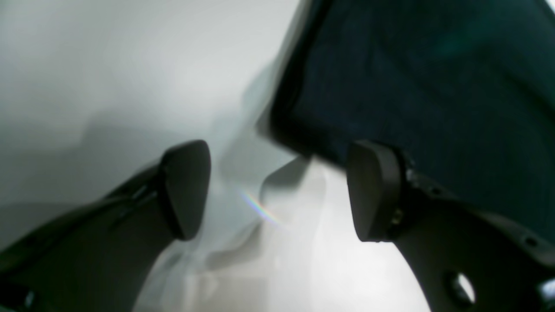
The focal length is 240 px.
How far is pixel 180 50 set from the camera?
14.4 centimetres

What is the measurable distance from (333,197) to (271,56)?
0.333 feet

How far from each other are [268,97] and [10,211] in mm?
147

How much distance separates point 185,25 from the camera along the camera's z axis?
0.483 ft

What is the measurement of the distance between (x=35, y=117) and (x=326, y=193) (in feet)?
0.550

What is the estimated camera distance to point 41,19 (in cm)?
13.2

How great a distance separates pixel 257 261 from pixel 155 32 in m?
0.150

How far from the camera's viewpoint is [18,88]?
4.86 inches

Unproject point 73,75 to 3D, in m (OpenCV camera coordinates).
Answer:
(-0.116, -0.046, 0.130)

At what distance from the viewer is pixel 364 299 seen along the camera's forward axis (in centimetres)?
14.4

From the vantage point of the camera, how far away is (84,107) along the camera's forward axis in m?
0.128

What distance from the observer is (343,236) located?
149 mm

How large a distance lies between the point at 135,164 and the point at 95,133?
0.089ft

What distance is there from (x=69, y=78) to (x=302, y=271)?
0.563ft

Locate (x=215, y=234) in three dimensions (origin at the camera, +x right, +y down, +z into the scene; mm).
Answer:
(-38, 43, 133)

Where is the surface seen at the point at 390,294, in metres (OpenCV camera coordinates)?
(0.068, 0.086, 0.148)

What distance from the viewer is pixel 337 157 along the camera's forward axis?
0.158 m

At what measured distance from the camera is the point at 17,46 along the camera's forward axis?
0.418 feet
